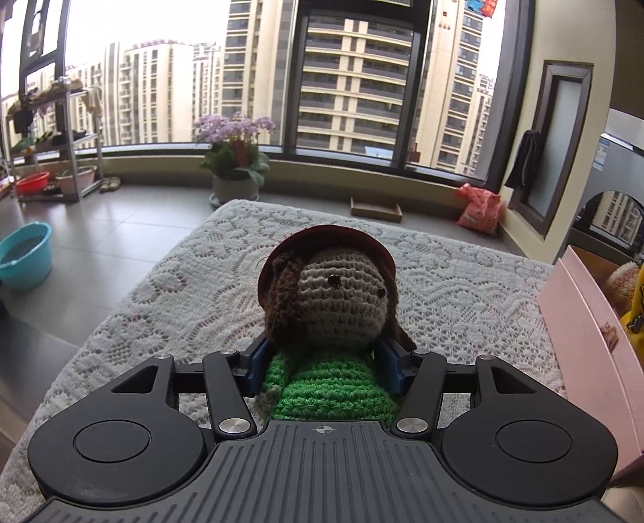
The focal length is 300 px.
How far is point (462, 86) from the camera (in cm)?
147.1
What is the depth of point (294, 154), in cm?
174.4
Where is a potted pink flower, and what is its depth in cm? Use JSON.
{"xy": [236, 162], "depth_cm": 144.4}
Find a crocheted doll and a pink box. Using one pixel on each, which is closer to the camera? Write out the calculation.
Crocheted doll: at (327, 293), depth ≈ 11.3 cm
Pink box: at (564, 311), depth ≈ 18.9 cm
Compare the depths: 11.3 < 18.9
Closer to the camera: crocheted doll
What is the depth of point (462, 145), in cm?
169.0
